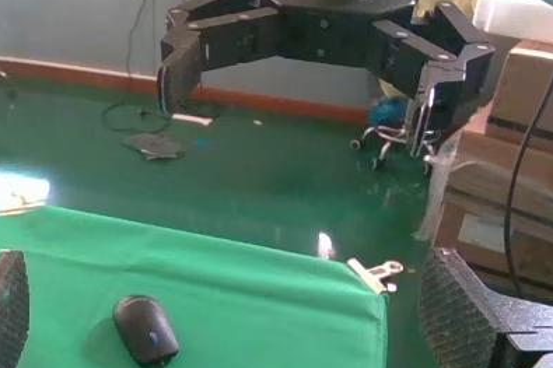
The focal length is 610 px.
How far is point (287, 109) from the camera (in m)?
3.415
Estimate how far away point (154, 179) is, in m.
2.682
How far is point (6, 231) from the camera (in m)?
0.929
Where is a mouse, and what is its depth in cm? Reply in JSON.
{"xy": [147, 328], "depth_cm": 70.3}
